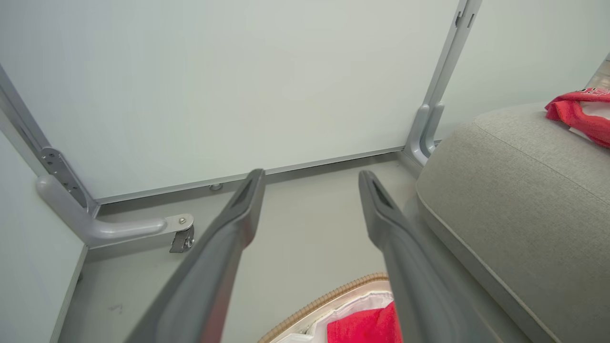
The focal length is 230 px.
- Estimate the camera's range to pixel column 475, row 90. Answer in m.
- 0.797 m
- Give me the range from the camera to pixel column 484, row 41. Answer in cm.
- 67.6 cm
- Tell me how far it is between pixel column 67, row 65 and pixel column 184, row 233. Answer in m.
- 0.387 m
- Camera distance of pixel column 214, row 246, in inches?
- 2.7 in
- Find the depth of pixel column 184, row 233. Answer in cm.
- 52.7 cm
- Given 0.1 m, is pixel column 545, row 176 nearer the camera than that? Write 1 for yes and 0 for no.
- 0
